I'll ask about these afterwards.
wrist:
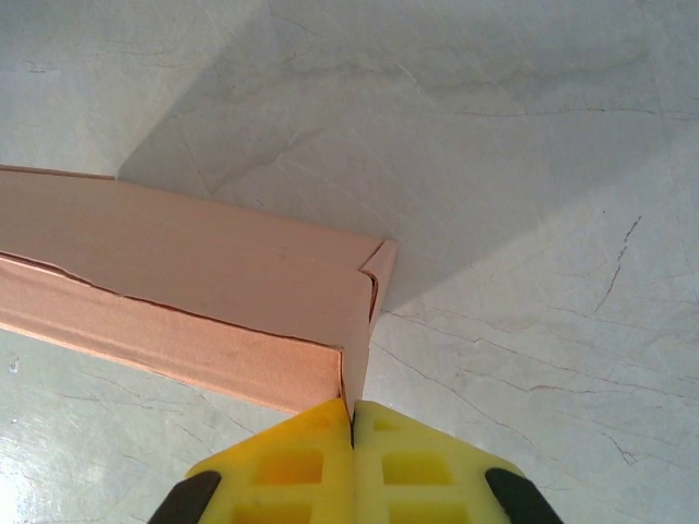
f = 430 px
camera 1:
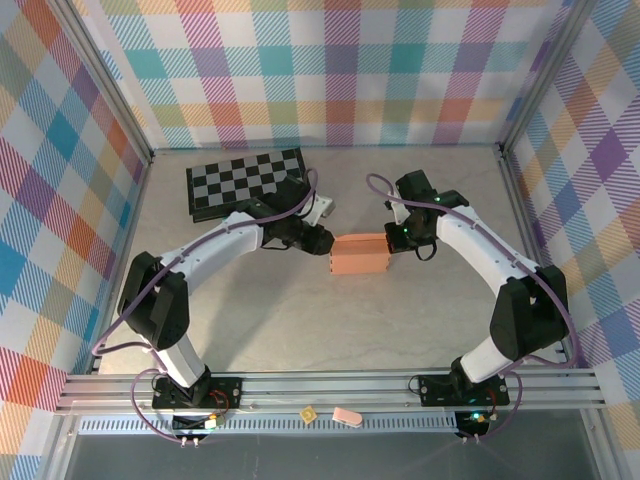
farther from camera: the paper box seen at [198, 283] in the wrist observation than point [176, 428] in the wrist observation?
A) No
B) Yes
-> A
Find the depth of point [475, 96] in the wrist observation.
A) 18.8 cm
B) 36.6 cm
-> A
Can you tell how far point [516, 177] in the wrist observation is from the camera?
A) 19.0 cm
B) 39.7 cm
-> A
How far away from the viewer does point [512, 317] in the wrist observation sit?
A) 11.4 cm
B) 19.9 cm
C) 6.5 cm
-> B
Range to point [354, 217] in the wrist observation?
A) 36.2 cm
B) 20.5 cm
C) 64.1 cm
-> B
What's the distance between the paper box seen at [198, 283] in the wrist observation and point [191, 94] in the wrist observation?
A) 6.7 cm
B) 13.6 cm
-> B
